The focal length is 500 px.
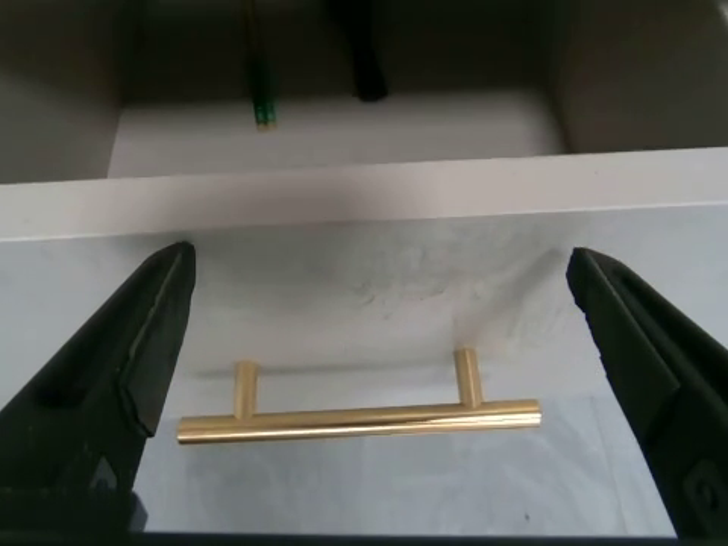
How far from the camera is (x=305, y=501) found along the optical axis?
0.532m

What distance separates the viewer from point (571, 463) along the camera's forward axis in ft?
1.867

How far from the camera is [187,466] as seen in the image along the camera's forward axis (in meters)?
0.598

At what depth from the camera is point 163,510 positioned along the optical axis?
0.576 metres

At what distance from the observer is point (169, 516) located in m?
0.576

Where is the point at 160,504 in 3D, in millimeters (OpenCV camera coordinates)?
(-241, 274, 573)

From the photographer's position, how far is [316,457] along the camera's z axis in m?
0.545

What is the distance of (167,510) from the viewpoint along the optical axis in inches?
22.70

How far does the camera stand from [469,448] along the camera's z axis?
517 mm

